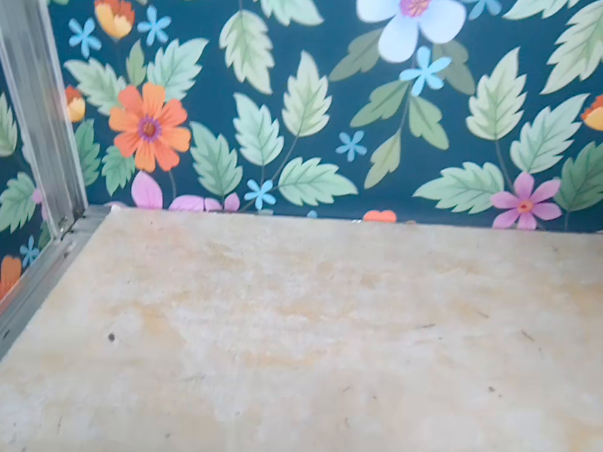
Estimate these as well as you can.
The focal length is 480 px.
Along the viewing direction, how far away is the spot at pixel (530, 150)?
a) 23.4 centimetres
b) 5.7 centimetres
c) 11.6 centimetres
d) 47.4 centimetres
d)
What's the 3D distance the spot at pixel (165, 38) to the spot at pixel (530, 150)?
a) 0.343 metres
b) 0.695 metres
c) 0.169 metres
a)
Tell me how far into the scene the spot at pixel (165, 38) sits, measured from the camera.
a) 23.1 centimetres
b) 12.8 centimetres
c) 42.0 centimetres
c)
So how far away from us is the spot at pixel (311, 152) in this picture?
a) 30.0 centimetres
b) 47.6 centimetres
b)
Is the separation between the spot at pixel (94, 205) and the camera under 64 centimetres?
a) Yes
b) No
a)
